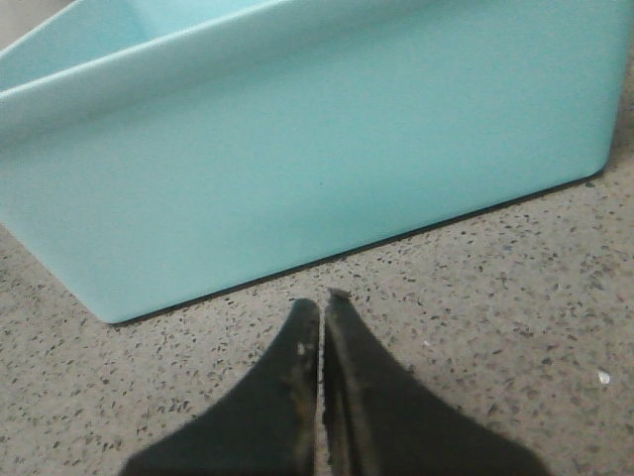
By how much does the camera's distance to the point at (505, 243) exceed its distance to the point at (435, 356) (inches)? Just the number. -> 1.1
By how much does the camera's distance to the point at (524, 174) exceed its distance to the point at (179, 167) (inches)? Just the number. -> 1.0
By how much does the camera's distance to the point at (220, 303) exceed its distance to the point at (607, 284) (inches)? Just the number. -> 1.5
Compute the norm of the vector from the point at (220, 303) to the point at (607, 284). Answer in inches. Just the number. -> 5.4
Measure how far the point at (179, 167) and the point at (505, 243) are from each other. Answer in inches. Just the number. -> 4.7
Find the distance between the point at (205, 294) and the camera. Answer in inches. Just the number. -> 7.7
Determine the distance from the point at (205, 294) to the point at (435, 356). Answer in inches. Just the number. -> 3.7
